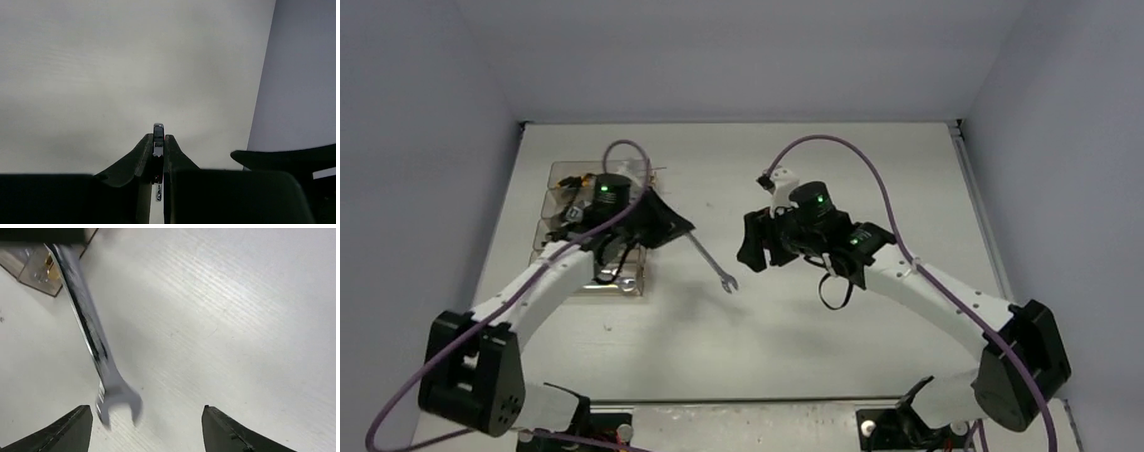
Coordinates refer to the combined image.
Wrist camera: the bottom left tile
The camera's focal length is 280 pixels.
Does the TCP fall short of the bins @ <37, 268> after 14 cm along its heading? Yes
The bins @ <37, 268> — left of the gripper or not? Yes
